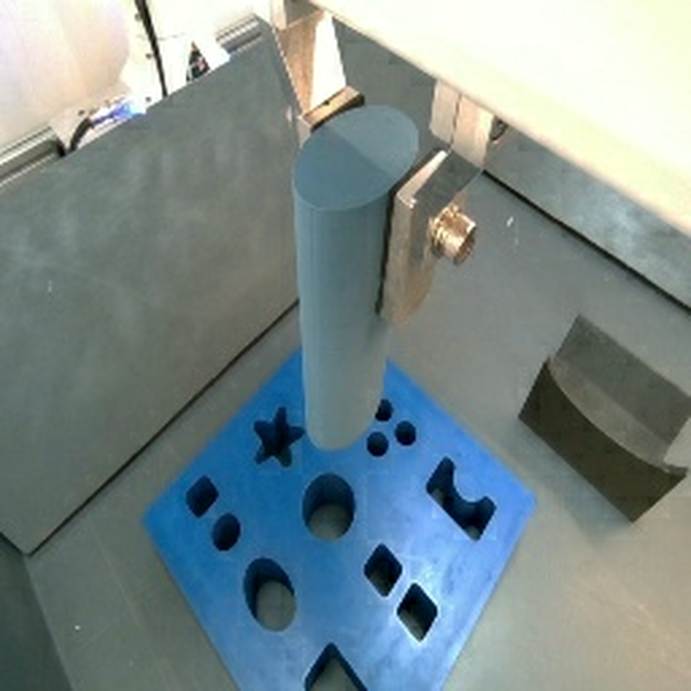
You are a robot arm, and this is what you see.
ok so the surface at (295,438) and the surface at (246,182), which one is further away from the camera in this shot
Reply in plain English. The surface at (246,182).
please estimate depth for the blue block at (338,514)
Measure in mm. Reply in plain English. 385 millimetres, roughly.
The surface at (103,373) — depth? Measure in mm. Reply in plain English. Its depth is about 394 millimetres.
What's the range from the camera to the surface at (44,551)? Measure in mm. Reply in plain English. Its depth is about 378 millimetres.
